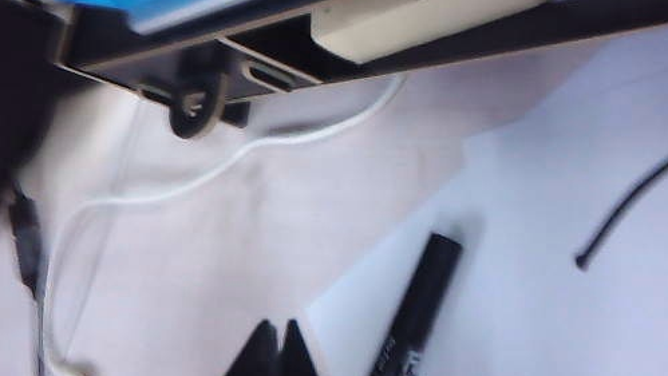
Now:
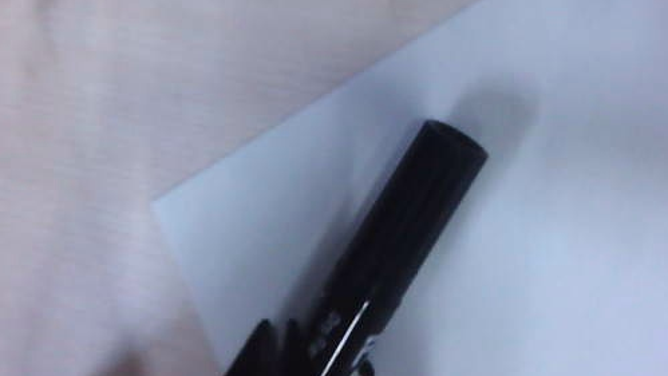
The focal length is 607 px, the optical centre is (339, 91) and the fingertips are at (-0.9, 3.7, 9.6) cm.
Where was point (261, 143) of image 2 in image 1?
[360, 264]
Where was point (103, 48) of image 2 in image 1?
[284, 224]
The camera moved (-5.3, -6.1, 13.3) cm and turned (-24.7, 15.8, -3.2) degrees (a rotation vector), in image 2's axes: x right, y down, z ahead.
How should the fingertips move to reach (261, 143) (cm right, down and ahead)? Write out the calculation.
Match in image 1: (360, 264)
Lens distortion: small
Without the rotation = (360, 264) rotated by (24.7, -15.8, 3.2) degrees = (186, -7)
Parallax in y = -7 − 143 = -150 px
Pixels from centre = -7 − 91 = -98 px
Depth = (focal length × move down − pixels from centre × move ahead) ÷ parallax = (607 × (-6.1) − (-98) × 13.3) ÷ (-150) = (-3702.7 − (-1303.4)) ÷ (-150) = -2399.3 ÷ (-150) = 16.0 cm
Right of the camera = (x − centre x) × depth ÷ focal length = (261 − 339) × 16.0 ÷ 607 = -2.1 cm
Down from the camera = (y − centre y) × depth ÷ focal length = (143 − 91) × 16.0 ÷ 607 = 1.4 cm
Offset = (right, down, depth) − fingertips = (-2.1, 1.4, 16.0) − (-0.9, 3.7, 9.6) = (-1.2, -2.3, 6.4) cm
Between the fingers? no
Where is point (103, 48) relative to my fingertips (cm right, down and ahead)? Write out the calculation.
Match in image 1: (284, 224)
Lens distortion: small
Without the rotation = (284, 224) rotated by (24.7, -15.8, 3.2) degrees = (103, -52)
Parallax in y = -52 − 48 = -100 px
Pixels from centre = -52 − 91 = -143 px
Depth = (focal length × move down − pixels from centre × move ahead) ÷ parallax = (607 × (-6.1) − (-143) × 13.3) ÷ (-100) = (-3702.7 − (-1901.9)) ÷ (-100) = -1800.8 ÷ (-100) = 18.0 cm
Right of the camera = (x − centre x) × depth ÷ focal length = (103 − 339) × 18.0 ÷ 607 = -7.0 cm
Down from the camera = (y − centre y) × depth ÷ focal length = (48 − 91) × 18.0 ÷ 607 = -1.3 cm
Offset = (right, down, depth) − fingertips = (-7.0, -1.3, 18.0) − (-0.9, 3.7, 9.6) = (-6.1, -5.0, 8.4) cm
Between the fingers? no
